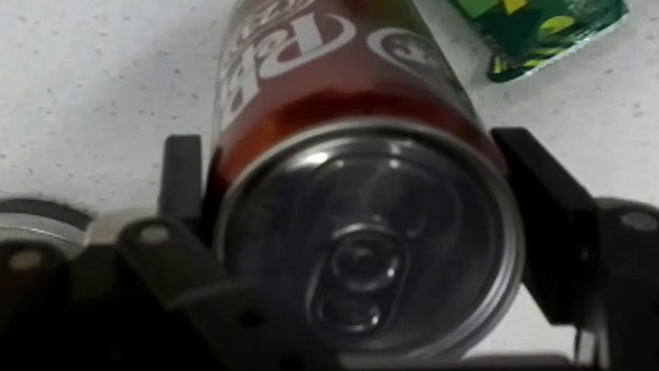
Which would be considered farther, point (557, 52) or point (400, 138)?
point (557, 52)

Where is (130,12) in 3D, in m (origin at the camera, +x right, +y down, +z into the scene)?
(-0.082, -0.071, 0.327)

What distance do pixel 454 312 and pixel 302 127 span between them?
45mm

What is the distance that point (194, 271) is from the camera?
0.362 feet

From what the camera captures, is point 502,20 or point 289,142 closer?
point 289,142

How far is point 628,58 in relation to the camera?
351 mm

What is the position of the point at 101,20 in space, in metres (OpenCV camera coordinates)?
(-0.095, -0.069, 0.329)

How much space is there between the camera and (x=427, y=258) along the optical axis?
6.13 inches

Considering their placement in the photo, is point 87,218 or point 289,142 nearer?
point 289,142

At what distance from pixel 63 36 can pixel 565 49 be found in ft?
0.665

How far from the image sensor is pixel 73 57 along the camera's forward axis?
34.0 centimetres

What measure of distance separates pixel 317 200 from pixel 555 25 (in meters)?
0.198

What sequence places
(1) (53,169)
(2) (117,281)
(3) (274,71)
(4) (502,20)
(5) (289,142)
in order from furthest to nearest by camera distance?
(1) (53,169) → (4) (502,20) → (3) (274,71) → (5) (289,142) → (2) (117,281)

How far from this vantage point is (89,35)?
1.094ft

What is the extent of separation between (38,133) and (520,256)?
0.893ft

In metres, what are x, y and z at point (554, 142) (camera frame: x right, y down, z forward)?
(0.096, -0.020, 0.377)

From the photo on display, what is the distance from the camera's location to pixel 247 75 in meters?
0.172

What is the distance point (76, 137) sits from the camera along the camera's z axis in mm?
368

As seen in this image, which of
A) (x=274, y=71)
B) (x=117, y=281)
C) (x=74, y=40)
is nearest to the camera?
(x=117, y=281)

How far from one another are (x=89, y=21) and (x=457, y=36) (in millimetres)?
153

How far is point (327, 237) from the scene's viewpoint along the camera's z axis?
0.152m

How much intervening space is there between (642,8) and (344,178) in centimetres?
23.2

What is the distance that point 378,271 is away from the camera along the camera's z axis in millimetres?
156
